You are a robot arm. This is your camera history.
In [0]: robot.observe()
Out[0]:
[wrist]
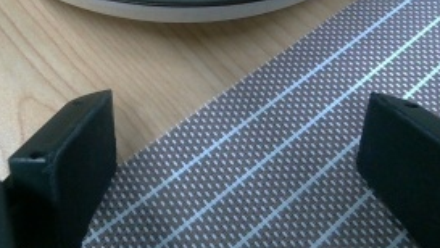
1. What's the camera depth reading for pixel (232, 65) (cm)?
11.9
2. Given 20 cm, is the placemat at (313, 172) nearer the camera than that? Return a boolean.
True
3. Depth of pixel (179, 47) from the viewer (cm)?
12.2
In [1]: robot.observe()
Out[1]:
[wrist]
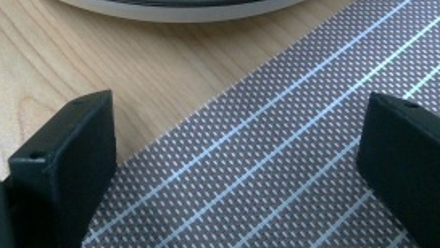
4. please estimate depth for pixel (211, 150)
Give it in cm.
10.6
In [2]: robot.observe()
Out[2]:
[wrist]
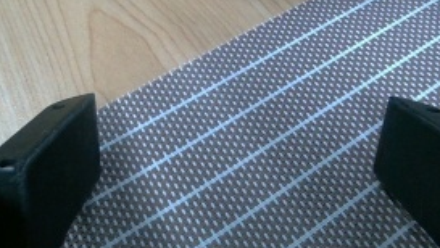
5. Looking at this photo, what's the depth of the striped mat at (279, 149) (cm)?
10.5
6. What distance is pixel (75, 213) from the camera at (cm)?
7.6
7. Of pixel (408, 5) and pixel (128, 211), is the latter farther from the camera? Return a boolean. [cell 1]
False
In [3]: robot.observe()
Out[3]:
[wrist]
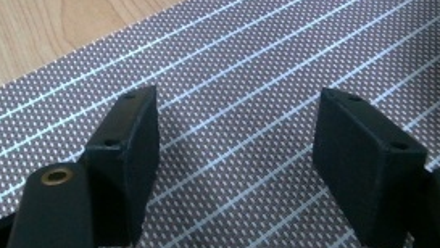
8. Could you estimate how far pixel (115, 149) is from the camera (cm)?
6.3
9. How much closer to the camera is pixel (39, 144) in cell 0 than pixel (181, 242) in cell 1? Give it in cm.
3.3
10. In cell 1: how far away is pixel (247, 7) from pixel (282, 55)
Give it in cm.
3.1
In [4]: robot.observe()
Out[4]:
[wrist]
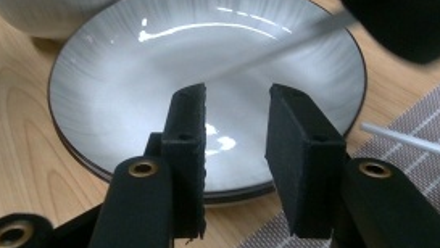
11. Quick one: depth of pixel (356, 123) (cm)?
21.8
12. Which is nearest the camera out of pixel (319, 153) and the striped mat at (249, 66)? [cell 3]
pixel (319, 153)
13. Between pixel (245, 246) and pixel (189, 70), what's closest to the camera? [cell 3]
pixel (245, 246)
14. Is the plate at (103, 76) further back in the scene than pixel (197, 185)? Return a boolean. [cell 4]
True
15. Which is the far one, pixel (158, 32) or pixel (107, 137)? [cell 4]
pixel (158, 32)
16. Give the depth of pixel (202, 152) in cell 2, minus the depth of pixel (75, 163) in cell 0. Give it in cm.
3.8
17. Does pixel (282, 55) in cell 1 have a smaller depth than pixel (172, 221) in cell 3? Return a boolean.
False
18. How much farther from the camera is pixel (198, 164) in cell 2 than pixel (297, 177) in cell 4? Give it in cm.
2.0
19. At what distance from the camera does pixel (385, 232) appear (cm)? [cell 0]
9.9
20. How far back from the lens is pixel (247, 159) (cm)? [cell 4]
18.1
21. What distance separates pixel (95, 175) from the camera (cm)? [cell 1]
7.8
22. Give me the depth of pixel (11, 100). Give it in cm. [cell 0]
11.0
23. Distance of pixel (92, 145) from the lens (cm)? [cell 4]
17.9
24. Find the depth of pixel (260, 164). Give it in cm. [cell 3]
10.9
